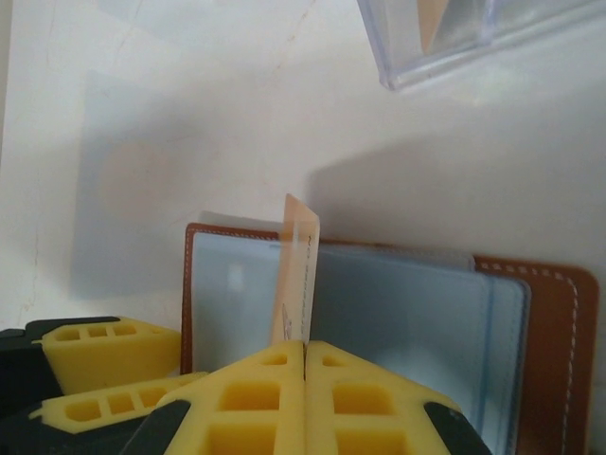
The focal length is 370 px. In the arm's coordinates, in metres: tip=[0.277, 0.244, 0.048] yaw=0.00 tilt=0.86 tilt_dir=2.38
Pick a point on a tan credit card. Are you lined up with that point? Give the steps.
Tan credit card: at (297, 322)
Going straight down, the gripper lands at: (369, 341)
Offset right in the picture ≈ -0.007 m
Offset up in the picture ≈ 0.009 m
Picture right, in the arm's axes = (cos(yaw), sin(yaw)) = (cos(0.00), sin(0.00)) = (1.000, 0.000)
Picture up, in the arm's axes = (-sin(yaw), cos(yaw)) = (0.000, 1.000)
Move = offset right * picture right + offset up * picture up = -0.007 * (1.000, 0.000) + 0.009 * (0.000, 1.000) = (-0.007, 0.009) m
Goal = tip + move = (0.277, 0.244) + (-0.007, 0.009) = (0.270, 0.253) m
Distance to move = sqrt((-0.007)^2 + 0.009^2) = 0.011 m
Lined up (within 0.02 m)? 0.011 < 0.02, so yes
